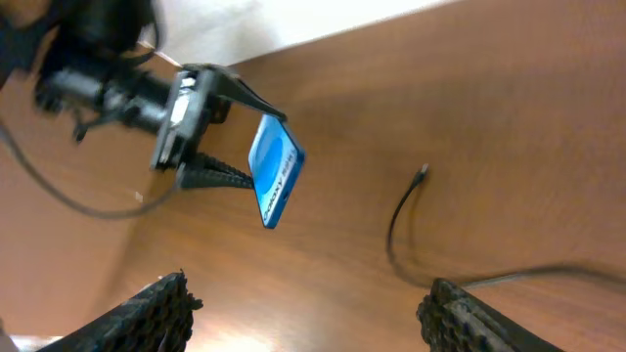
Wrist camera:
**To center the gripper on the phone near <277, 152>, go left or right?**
Left.

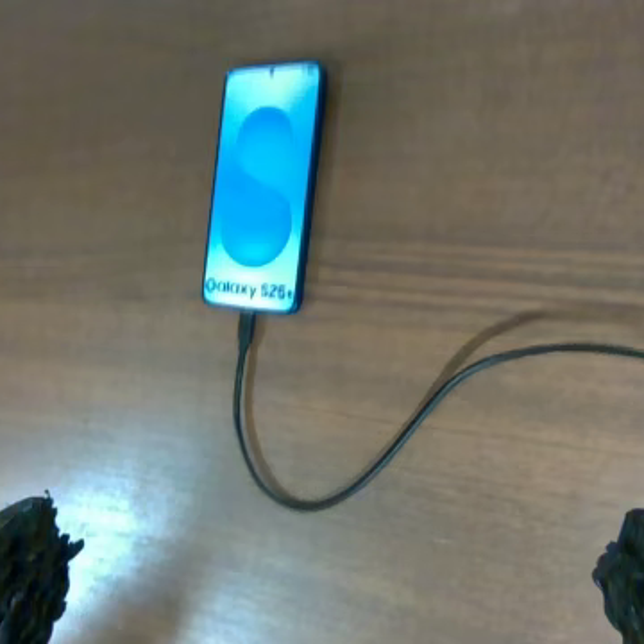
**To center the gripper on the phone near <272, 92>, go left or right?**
Left.

